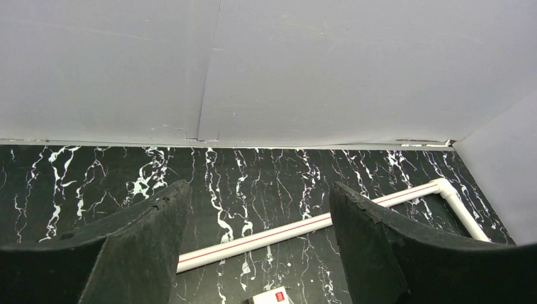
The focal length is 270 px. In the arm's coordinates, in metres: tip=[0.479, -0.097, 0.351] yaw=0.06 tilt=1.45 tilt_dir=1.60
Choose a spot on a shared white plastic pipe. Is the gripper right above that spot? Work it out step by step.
Shared white plastic pipe: at (224, 250)
Going straight down, the gripper lands at: (201, 281)
Offset right in the image ≈ 0.031 m
Offset up in the image ≈ 0.046 m
Image right, in the arm's axes = (cos(yaw), sin(yaw)) = (cos(0.06), sin(0.06)) = (0.998, 0.060)
Image up, in the arm's axes = (-sin(yaw), cos(yaw)) = (-0.060, 0.998)
Move = offset right × image right + offset up × image up = 0.031 × (0.998, 0.060) + 0.046 × (-0.060, 0.998) = (0.028, 0.048) m
New position = tip + move = (0.479, -0.097) + (0.028, 0.048) = (0.507, -0.049) m
Length of the move = √(0.028² + 0.048²) = 0.056 m
Lined up (within 0.02 m)? 0.056 ≥ 0.02, so no
